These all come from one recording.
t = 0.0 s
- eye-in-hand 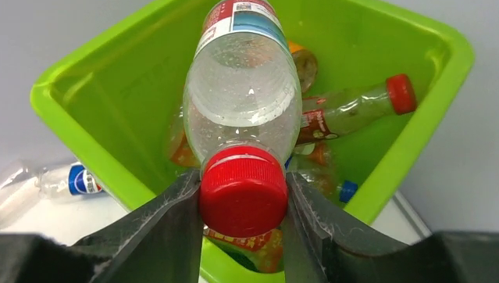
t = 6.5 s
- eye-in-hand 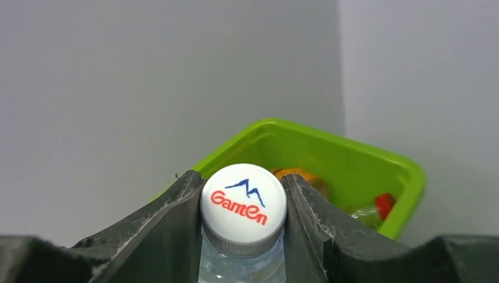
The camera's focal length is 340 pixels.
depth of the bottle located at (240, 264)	0.125 m
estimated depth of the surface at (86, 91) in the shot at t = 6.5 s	0.558 m
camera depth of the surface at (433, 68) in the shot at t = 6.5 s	0.530 m
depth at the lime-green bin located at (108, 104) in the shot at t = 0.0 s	0.354 m
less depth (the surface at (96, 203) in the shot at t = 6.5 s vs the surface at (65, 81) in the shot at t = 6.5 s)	the surface at (65, 81) in the shot at t = 6.5 s
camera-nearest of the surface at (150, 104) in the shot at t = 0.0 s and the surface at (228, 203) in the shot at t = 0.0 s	the surface at (228, 203) in the shot at t = 0.0 s
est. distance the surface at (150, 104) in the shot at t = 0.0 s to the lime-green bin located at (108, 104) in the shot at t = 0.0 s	0.058 m
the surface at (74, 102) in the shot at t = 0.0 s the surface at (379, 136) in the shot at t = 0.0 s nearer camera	the surface at (74, 102) in the shot at t = 0.0 s
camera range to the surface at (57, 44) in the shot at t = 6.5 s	0.511 m
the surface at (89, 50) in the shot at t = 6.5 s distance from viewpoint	0.531 m
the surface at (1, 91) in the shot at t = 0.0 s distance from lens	0.541 m
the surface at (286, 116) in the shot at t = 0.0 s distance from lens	0.159 m
